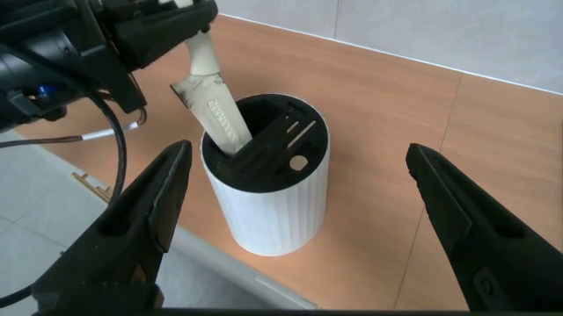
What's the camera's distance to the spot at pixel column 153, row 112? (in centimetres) 64.1
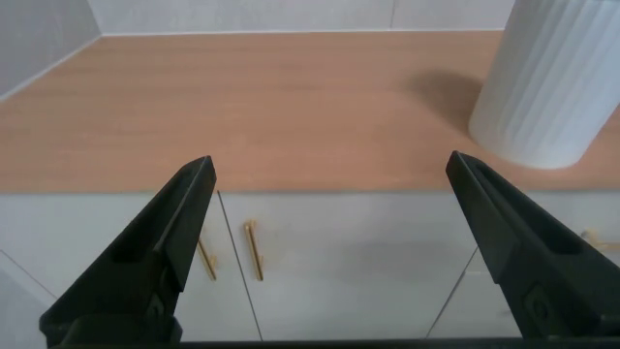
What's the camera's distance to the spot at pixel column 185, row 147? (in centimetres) 42.7
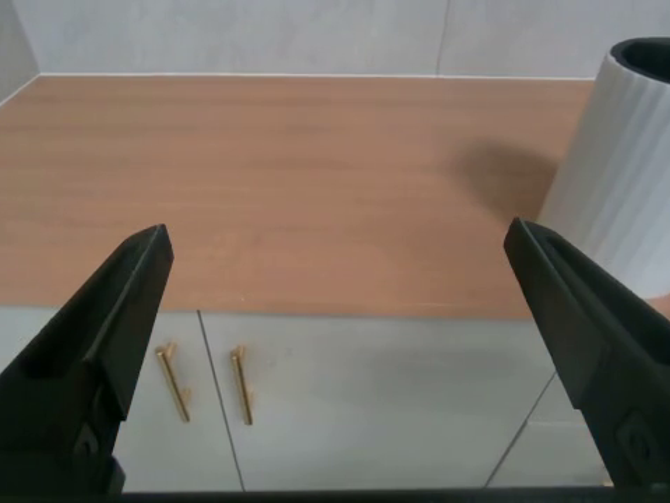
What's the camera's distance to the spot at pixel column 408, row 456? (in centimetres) 68.5
